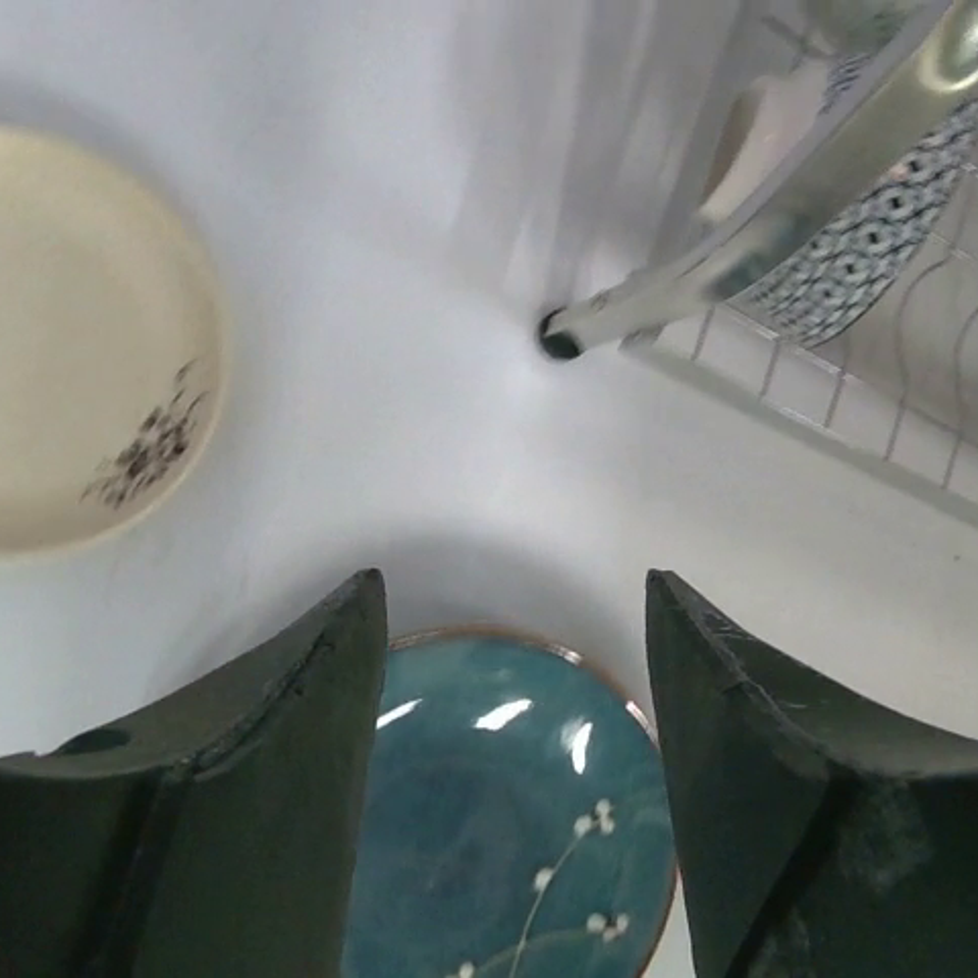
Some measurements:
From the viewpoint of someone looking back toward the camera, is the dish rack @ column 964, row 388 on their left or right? left
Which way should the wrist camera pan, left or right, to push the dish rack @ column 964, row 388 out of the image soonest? left
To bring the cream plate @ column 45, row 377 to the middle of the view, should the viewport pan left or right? left
